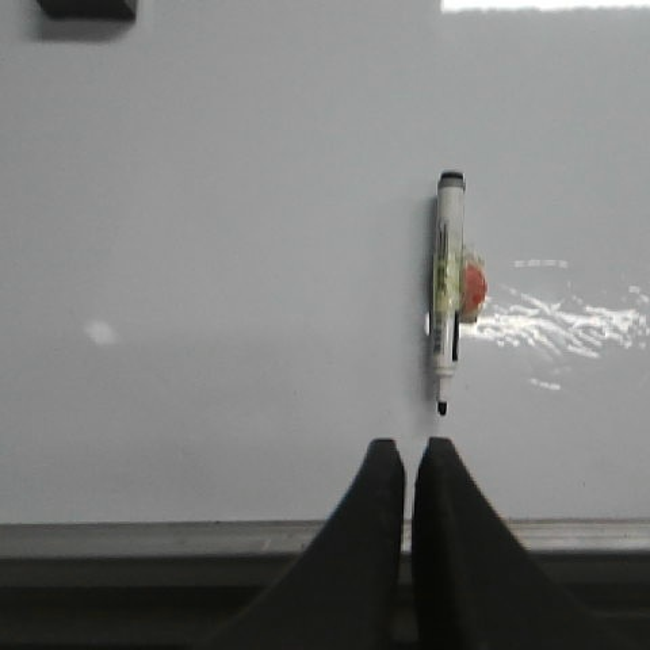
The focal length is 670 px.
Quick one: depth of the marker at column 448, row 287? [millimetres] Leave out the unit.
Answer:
359
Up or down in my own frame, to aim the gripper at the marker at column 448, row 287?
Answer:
down
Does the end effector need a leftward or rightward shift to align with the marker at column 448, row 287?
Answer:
right
